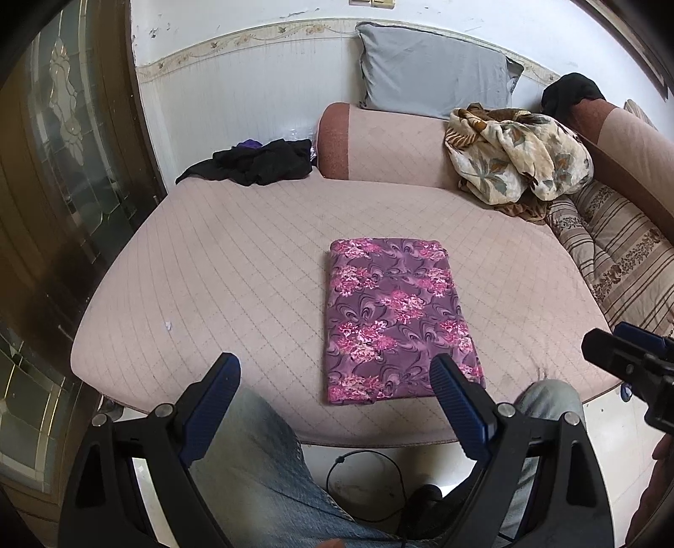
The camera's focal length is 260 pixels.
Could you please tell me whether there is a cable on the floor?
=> Yes, a dark cable lies on the floor.
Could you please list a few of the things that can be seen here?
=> Folded cloth, pillow, cushions, door, dark clothing
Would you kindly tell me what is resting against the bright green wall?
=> The wall is actually white rather than bright green, and a grey pillow is resting against it.
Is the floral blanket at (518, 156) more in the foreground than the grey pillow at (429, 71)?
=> Yes
